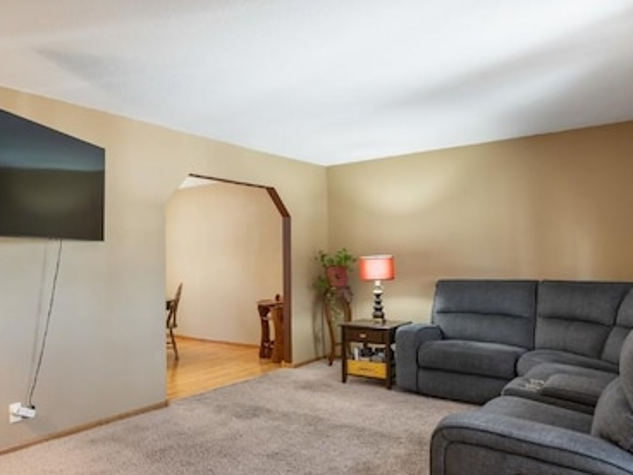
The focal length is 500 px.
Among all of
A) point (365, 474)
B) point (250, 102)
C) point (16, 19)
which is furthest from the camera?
point (250, 102)

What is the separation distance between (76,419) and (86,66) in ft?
7.92

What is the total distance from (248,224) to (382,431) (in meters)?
4.31

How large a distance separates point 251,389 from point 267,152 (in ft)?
8.15

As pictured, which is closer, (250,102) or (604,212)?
(250,102)

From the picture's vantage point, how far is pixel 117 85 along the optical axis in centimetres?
322

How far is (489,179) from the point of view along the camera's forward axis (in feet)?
17.5

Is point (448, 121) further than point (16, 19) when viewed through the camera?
Yes

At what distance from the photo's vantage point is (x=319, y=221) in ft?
20.4

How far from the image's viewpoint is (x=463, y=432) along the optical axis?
6.48 feet

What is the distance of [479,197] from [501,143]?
1.80 ft

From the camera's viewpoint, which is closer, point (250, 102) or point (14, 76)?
point (14, 76)

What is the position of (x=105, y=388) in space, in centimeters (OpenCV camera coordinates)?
(-162, 115, 362)

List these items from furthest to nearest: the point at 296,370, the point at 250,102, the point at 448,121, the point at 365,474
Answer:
1. the point at 296,370
2. the point at 448,121
3. the point at 250,102
4. the point at 365,474

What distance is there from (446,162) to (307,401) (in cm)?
293

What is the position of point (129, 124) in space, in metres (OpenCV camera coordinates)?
(-1.51, -0.90, 3.95)

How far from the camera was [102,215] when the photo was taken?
10.9ft

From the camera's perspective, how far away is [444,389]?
442 cm

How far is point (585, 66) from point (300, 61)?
1.75 meters

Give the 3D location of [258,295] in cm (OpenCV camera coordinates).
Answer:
(-85, 84, 714)

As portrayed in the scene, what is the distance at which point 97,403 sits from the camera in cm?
354

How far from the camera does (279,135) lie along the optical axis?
15.6 feet

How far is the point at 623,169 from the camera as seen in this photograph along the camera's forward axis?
4761 mm
